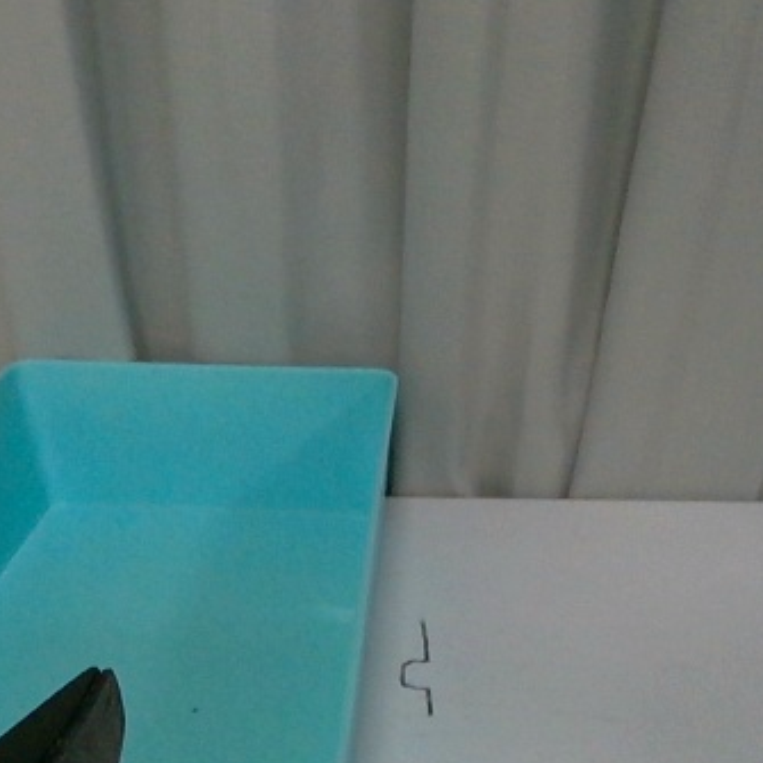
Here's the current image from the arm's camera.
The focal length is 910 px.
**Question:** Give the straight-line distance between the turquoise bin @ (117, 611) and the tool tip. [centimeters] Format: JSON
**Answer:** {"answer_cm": 44.4}

